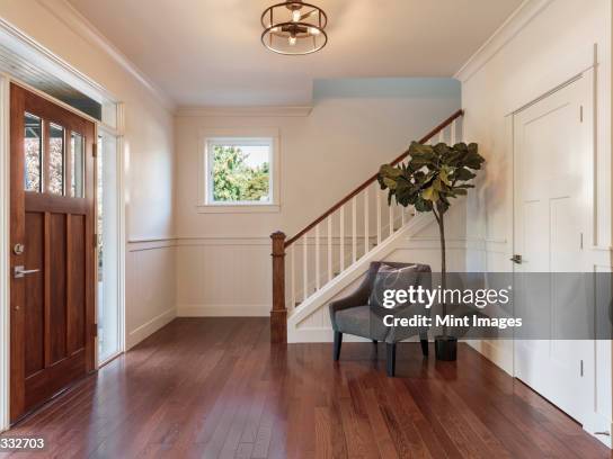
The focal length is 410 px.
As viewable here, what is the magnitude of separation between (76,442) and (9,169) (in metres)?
1.65

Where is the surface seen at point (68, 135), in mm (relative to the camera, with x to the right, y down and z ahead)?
(-1791, -707, 3073)

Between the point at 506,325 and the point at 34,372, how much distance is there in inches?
139

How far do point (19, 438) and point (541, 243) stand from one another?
11.6ft

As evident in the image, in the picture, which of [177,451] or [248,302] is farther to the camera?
[248,302]

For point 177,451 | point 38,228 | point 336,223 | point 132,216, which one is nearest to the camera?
point 177,451

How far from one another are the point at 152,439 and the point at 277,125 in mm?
4125

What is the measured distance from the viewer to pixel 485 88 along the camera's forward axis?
3.82 metres

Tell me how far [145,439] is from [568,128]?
3.17 m

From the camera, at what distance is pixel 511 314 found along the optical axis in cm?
332

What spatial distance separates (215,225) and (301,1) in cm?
337

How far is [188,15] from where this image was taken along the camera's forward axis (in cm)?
306

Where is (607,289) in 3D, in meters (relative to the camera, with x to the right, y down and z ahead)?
(1.68, 0.34, 2.27)

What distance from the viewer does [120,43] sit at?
3516 mm

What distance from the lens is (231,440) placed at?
2.31 m

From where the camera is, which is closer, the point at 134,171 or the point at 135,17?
the point at 135,17

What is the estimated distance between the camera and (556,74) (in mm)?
2674

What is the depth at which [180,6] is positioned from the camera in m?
2.94

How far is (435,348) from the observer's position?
3.77 m

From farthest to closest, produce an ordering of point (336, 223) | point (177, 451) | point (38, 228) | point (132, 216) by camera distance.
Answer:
point (336, 223) → point (132, 216) → point (38, 228) → point (177, 451)

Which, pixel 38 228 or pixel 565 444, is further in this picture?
pixel 38 228

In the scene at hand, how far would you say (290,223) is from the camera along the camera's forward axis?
5524mm

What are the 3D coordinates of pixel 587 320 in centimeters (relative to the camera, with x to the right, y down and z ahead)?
(167, 54, 243)
